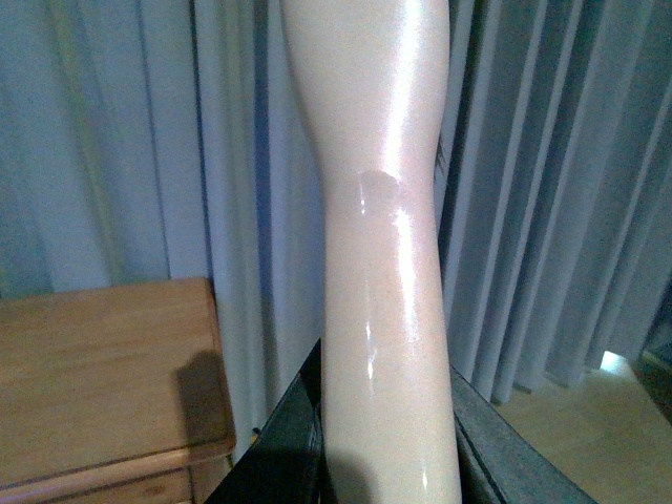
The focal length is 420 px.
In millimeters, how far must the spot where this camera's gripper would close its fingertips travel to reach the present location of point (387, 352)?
31

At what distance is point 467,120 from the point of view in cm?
80.3

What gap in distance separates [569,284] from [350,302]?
4.169 ft

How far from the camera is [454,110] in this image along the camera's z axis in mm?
789

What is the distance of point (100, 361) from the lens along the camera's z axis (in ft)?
1.894

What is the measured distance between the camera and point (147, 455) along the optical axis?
45.0cm

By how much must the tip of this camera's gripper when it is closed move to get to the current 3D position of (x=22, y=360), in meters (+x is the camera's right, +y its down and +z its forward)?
(-0.439, 0.120, 0.469)

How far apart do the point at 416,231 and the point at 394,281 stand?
0.038ft

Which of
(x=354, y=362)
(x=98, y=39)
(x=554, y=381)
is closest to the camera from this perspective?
(x=354, y=362)

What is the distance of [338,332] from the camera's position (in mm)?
74

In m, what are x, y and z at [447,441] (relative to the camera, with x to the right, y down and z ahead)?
(0.019, 0.031, 0.069)

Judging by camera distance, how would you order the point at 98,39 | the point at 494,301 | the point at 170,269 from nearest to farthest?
the point at 98,39 < the point at 170,269 < the point at 494,301

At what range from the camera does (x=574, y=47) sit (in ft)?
2.774

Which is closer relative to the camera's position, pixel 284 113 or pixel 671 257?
pixel 284 113

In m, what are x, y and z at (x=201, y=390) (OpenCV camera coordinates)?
(-0.173, 0.171, 0.536)

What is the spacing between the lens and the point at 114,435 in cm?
46.7

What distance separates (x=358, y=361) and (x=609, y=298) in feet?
4.472

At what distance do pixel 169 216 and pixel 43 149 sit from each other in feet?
0.675

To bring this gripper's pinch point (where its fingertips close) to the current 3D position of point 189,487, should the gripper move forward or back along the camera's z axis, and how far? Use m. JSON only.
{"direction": "forward", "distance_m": 0.379}

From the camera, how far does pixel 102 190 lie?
70.5 centimetres

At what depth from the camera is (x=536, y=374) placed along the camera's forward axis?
1.236 metres

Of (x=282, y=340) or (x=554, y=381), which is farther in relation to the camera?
(x=554, y=381)

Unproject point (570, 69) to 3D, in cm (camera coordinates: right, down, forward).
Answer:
(48.9, -39.1, 86.2)

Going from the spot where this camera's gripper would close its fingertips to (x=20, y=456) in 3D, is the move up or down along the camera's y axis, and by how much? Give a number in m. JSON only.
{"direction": "down", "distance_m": 0.186}

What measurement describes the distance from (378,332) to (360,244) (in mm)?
16

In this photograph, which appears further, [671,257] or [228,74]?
[671,257]

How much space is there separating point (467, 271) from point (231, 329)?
552mm
